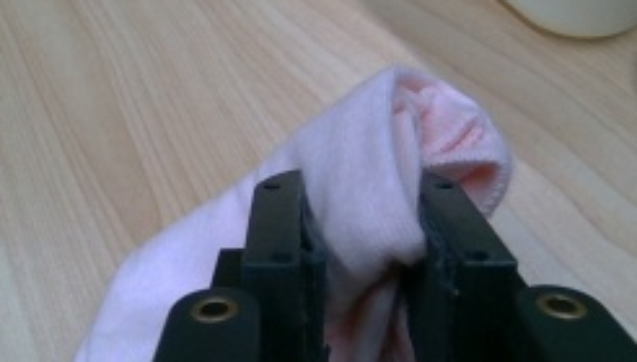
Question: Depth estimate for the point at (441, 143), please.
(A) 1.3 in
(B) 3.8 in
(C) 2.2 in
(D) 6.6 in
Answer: (B) 3.8 in

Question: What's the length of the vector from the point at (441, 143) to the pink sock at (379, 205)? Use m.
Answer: 0.021 m

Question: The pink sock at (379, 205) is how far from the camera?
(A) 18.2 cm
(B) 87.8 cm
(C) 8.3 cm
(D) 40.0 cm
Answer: (C) 8.3 cm

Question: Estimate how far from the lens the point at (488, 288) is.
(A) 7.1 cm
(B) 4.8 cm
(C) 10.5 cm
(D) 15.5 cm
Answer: (A) 7.1 cm

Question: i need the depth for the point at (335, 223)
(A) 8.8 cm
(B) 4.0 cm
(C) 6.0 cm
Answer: (A) 8.8 cm

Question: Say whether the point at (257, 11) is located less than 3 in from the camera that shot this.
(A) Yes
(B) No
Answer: (B) No

